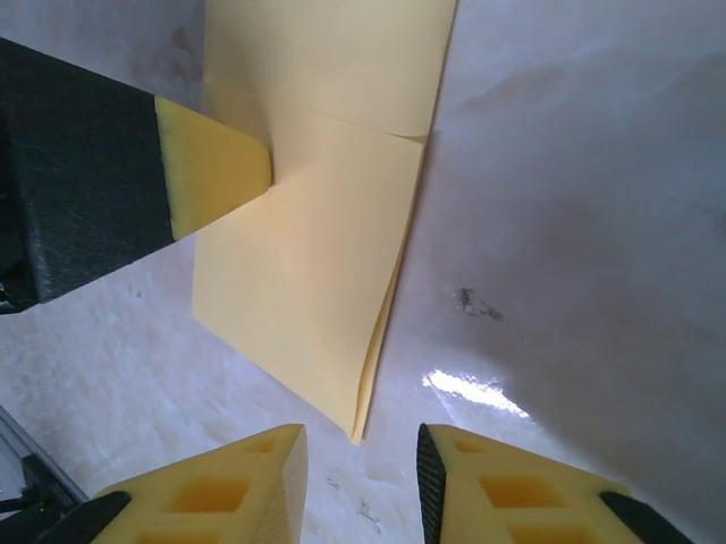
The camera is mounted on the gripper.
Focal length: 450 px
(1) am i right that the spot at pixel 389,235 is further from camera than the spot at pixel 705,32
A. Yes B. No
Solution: A
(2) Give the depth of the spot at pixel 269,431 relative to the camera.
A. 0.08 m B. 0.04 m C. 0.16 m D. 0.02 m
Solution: A
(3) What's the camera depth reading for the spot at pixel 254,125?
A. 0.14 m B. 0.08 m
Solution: A
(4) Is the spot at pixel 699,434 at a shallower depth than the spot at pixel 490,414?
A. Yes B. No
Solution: A
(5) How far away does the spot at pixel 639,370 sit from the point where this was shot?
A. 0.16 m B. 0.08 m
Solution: B
